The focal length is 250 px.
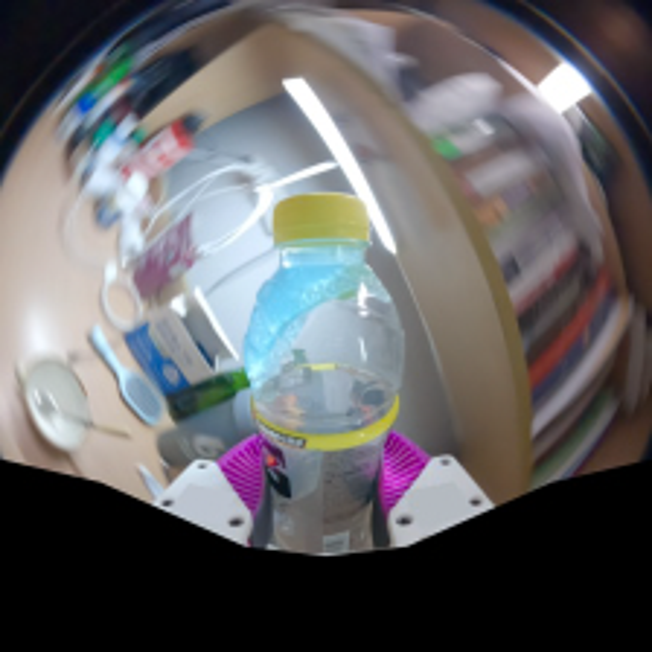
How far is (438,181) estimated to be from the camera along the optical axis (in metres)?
0.169

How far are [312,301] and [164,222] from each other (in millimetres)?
543

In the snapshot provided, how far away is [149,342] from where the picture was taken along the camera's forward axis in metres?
0.319

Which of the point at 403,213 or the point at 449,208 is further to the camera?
the point at 403,213

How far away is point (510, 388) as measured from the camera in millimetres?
186

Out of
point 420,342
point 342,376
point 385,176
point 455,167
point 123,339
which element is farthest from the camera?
point 420,342

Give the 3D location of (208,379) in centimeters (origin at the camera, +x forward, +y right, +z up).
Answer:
(37.8, -19.6, -9.0)

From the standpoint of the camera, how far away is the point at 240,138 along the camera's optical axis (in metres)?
0.527

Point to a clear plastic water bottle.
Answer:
(324, 344)

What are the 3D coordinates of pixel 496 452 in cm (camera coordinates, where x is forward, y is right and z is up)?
(25.9, 23.5, -17.8)

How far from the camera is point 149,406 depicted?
0.310 m

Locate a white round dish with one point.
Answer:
(53, 388)

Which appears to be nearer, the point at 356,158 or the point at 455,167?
the point at 455,167

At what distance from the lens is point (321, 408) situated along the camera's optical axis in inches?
2.96

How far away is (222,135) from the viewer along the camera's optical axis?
524 mm

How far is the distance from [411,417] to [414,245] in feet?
1.431

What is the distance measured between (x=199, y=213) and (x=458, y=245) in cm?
61.6

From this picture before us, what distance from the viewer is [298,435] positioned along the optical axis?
7.7cm

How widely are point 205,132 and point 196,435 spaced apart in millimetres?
781
